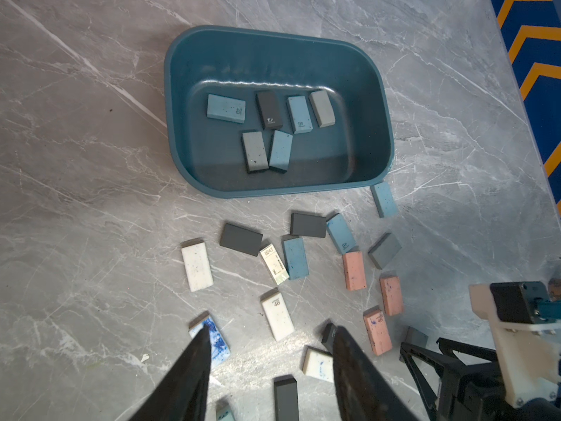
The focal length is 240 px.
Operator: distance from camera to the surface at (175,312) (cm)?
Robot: 24.6 centimeters
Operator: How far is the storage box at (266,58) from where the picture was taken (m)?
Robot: 0.274 meters
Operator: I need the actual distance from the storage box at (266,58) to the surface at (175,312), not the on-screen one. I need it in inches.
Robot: 11.2 inches
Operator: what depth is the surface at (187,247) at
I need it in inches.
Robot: 9.8 inches
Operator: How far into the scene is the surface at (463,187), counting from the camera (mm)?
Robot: 397 millimeters
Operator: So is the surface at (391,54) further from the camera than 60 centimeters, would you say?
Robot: no
